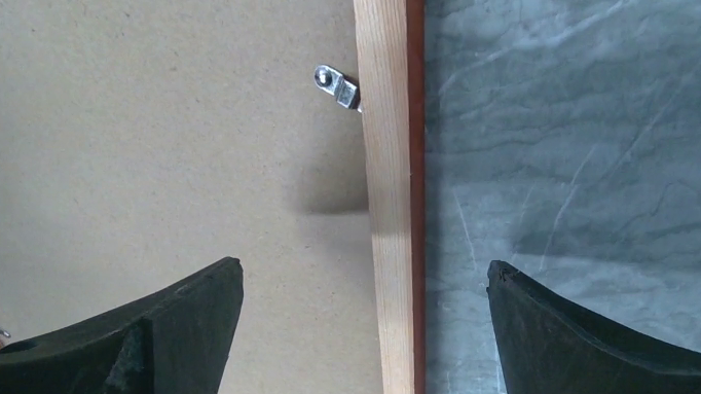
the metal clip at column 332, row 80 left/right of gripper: left
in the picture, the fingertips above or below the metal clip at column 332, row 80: below
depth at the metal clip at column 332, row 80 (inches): 5.6
